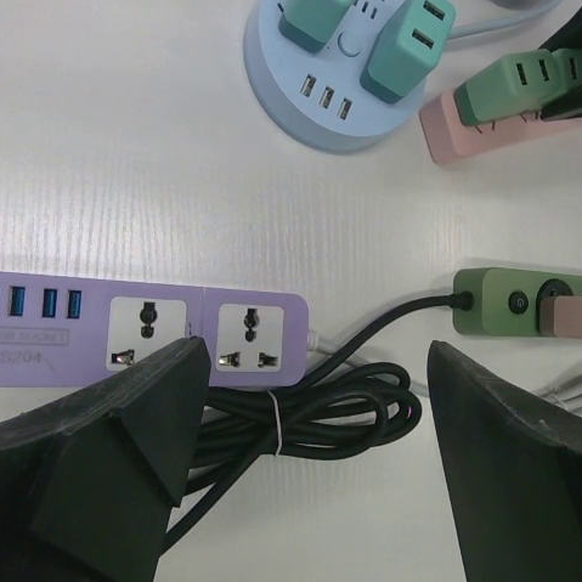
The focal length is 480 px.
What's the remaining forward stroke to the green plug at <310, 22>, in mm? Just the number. 171
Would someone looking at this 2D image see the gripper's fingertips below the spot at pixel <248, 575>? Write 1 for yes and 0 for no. 0
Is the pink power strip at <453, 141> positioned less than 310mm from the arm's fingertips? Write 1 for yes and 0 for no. 1
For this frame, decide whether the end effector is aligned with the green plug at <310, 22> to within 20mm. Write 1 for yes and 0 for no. 0
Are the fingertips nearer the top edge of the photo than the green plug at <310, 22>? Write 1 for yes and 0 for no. 0
